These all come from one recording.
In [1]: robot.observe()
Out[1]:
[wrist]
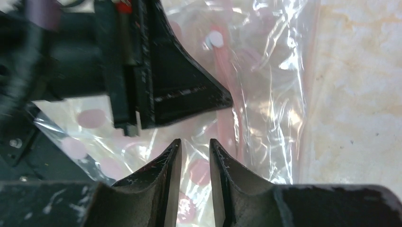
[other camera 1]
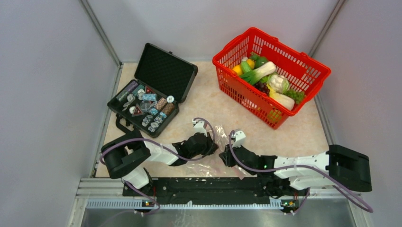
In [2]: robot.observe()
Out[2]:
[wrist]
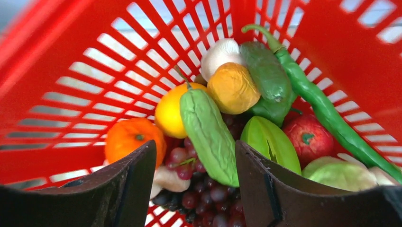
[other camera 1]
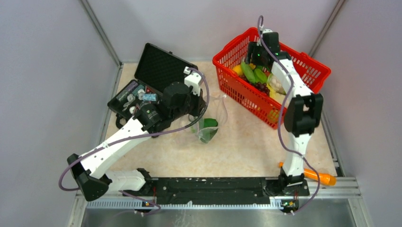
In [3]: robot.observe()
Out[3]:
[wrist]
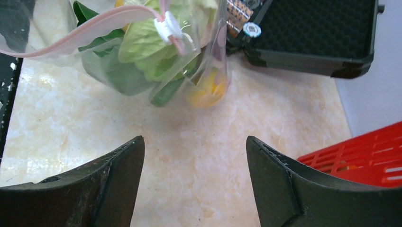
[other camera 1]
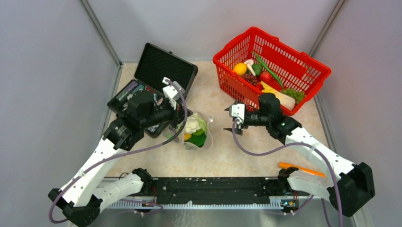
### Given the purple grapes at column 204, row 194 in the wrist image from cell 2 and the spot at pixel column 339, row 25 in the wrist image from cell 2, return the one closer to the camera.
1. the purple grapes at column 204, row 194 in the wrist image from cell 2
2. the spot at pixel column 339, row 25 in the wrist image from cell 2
2

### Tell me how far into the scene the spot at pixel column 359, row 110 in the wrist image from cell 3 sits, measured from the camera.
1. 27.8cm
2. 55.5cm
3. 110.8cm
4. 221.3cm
2

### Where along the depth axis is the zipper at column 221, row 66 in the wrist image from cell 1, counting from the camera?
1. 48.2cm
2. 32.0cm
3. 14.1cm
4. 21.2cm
4

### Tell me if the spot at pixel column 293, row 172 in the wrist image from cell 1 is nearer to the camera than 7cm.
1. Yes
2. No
2

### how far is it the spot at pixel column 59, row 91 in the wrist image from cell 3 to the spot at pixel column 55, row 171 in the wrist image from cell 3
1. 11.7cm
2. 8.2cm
1

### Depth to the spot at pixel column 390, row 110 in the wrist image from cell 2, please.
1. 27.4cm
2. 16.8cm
2

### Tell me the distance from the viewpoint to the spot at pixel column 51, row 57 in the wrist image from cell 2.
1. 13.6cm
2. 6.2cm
1

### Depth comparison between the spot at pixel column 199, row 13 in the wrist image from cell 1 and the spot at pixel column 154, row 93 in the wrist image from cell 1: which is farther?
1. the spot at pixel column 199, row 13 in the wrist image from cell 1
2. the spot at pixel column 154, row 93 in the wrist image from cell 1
1

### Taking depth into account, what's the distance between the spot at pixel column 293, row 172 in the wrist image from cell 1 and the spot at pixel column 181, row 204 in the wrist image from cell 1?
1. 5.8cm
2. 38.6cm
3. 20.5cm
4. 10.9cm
4

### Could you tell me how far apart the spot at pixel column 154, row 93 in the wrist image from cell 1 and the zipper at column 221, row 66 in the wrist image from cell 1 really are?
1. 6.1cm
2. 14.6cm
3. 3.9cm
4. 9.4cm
4

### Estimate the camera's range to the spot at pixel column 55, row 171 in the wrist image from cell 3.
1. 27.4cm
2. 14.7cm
1

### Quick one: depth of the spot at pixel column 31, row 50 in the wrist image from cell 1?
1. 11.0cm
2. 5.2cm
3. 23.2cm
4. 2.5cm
1

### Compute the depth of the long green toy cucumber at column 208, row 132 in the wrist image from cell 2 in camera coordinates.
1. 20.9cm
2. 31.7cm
1

